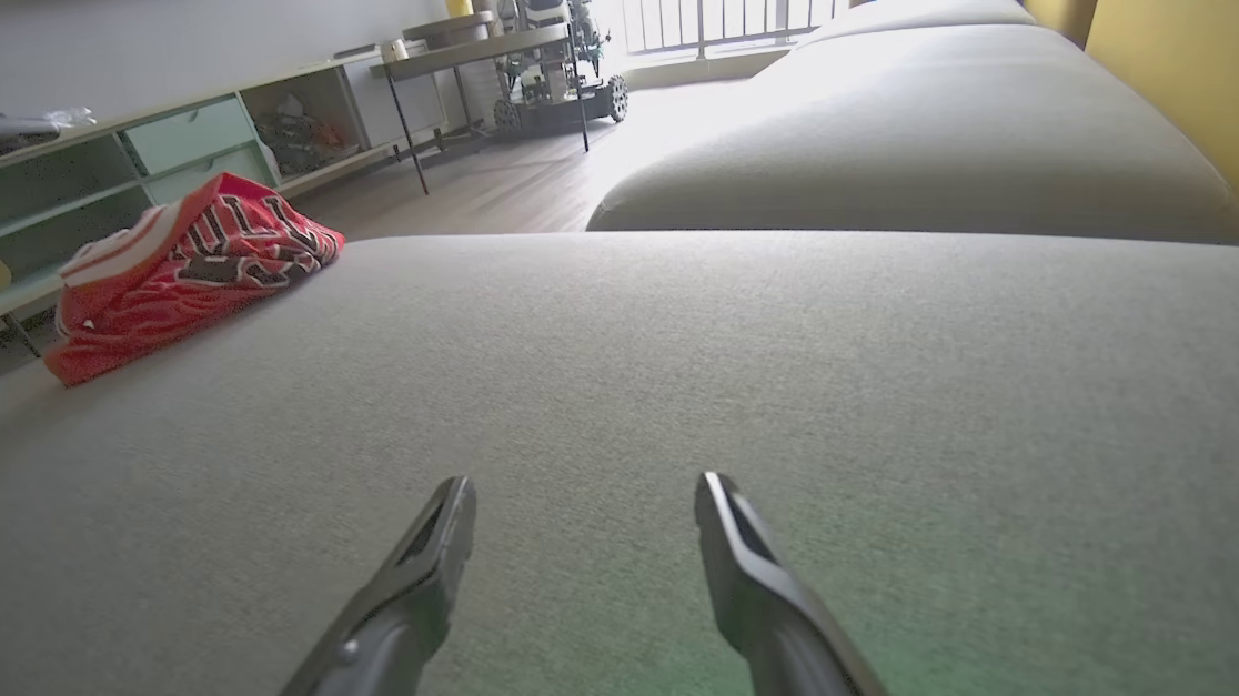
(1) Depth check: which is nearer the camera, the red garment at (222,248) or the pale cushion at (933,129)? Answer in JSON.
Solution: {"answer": "red garment"}
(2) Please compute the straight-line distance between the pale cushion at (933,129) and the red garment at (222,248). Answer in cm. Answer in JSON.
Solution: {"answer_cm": 63.1}
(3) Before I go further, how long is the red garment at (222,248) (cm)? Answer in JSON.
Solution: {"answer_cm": 18.0}
